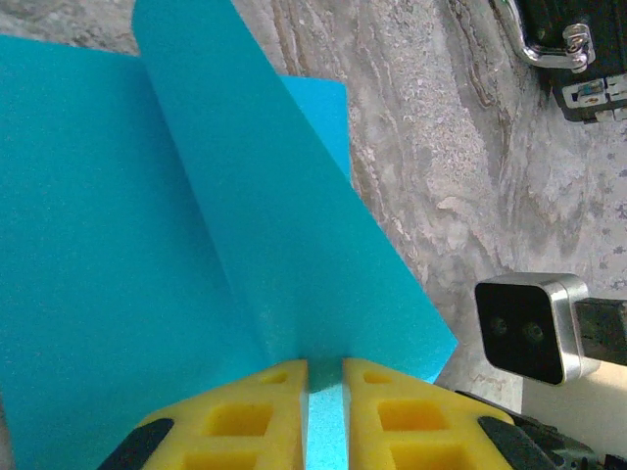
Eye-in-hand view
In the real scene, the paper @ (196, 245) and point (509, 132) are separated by 22.9 centimetres, point to point.
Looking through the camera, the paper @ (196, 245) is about 8.6 centimetres away.
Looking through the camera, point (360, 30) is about 13.3 centimetres away.
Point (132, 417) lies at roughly 7.8 centimetres from the camera.
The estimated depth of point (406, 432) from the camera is 5.9 centimetres.
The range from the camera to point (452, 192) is 19.0 centimetres.
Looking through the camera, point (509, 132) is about 24.5 centimetres away.
